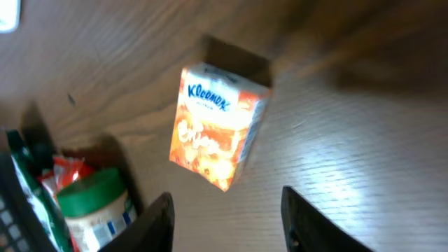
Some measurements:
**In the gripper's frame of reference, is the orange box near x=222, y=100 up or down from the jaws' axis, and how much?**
up by 3.1 cm

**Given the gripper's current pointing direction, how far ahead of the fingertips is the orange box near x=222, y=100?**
around 4.9 cm

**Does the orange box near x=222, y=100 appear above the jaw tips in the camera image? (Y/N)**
Y

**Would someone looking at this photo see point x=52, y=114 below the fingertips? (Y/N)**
N

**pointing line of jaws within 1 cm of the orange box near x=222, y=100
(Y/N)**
N

